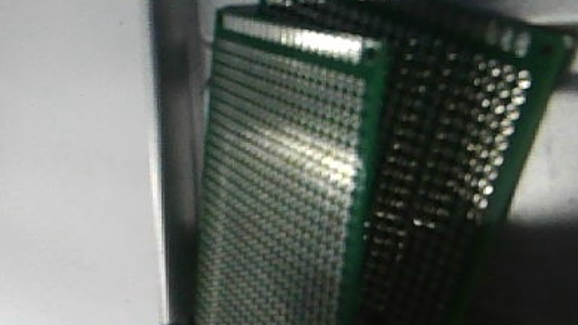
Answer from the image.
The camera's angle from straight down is 44°.
